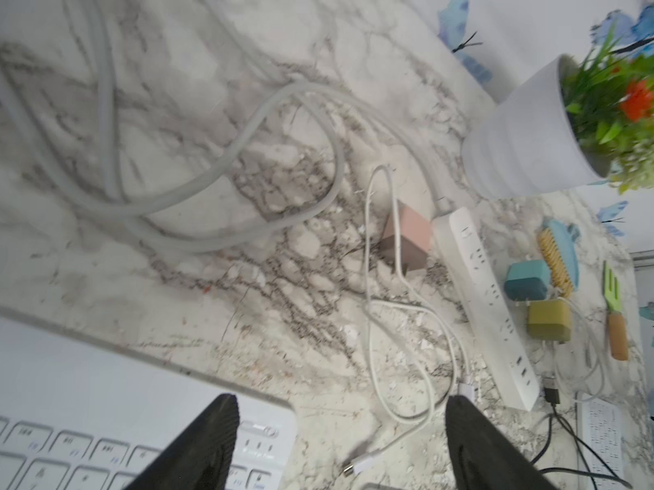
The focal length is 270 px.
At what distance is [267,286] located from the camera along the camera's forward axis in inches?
7.96

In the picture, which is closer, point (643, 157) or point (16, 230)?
point (16, 230)

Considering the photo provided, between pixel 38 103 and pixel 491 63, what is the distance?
52.0cm

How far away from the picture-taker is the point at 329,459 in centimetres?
19.9

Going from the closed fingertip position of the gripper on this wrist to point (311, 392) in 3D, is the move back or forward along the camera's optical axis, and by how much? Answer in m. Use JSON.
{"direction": "forward", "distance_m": 0.108}

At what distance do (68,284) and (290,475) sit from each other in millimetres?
173

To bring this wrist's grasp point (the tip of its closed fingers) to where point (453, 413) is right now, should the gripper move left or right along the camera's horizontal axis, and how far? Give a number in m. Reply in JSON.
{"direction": "right", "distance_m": 0.033}

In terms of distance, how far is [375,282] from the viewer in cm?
24.8

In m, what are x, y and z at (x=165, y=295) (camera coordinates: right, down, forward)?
(-0.098, 0.029, 0.172)

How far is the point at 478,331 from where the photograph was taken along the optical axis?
292 millimetres

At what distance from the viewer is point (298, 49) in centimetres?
25.7

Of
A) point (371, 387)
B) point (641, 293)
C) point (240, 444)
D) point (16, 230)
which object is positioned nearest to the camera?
point (16, 230)

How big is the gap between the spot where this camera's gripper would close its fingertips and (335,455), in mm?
143

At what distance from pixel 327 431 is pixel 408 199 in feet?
0.701

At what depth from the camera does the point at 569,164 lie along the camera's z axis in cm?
25.5

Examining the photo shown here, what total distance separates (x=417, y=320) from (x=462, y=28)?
39.7 centimetres

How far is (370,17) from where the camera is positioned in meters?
0.316

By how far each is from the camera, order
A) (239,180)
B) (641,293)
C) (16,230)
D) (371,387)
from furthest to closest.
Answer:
(641,293) → (371,387) → (239,180) → (16,230)

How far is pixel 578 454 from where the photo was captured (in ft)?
1.160

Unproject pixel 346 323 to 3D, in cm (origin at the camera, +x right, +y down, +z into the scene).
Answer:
(1.7, 6.1, 22.7)

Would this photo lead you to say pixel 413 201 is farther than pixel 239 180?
Yes

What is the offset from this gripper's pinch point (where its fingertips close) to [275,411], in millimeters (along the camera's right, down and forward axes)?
(-39, 55, 94)

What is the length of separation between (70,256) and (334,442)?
202mm

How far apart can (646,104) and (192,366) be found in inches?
15.82

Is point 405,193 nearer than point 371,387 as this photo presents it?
No

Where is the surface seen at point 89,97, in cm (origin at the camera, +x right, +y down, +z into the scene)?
(-14.2, -8.3, 17.3)

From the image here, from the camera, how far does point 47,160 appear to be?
0.156m
